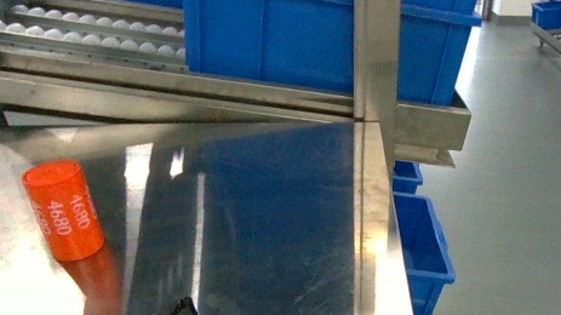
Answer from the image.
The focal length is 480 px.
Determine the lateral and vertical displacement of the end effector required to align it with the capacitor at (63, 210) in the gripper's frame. It's 261 mm to the left and 148 mm down.
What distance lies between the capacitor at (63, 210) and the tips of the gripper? About 411 mm from the capacitor at (63, 210).
